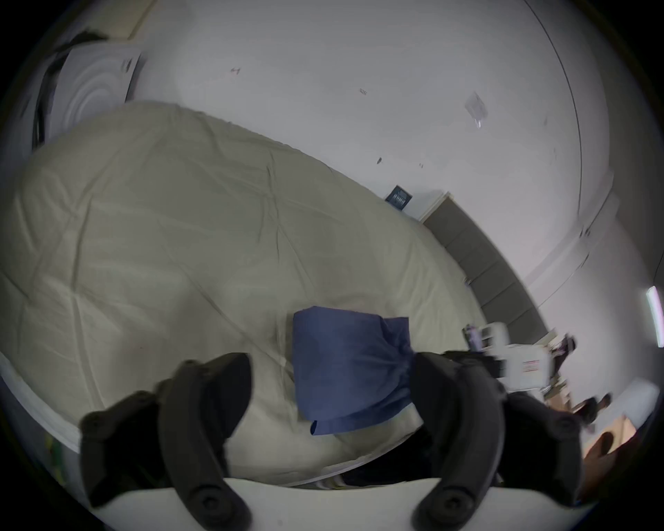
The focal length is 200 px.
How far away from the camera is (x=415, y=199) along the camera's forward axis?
4.407ft

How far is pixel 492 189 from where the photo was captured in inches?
51.14

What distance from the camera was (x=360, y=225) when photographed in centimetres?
62.5

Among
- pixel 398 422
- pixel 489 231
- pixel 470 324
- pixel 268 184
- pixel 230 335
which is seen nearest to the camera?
pixel 230 335

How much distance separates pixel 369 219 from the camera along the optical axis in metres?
0.723

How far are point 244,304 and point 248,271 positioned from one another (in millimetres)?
56

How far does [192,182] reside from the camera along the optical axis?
1.011 feet

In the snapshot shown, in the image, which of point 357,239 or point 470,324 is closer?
point 357,239

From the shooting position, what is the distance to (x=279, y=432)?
0.519ft

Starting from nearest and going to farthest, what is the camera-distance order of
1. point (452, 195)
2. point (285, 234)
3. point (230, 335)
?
point (230, 335) < point (285, 234) < point (452, 195)

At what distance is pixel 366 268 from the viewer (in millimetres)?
472

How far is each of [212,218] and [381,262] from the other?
433 millimetres

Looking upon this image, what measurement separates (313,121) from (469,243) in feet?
3.777

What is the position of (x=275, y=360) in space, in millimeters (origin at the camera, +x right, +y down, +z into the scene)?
(-69, 114, 216)

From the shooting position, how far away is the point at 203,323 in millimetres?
190

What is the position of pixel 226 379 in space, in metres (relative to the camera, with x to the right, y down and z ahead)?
(-0.044, 0.048, 0.066)

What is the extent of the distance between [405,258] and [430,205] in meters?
0.978

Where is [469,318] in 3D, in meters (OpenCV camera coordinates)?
(0.629, 0.240, 0.738)

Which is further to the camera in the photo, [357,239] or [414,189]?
[414,189]

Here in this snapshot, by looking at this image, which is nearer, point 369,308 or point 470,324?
point 369,308

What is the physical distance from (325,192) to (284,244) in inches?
14.53

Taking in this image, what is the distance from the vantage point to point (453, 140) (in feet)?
3.284

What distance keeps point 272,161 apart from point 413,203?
3.698 ft
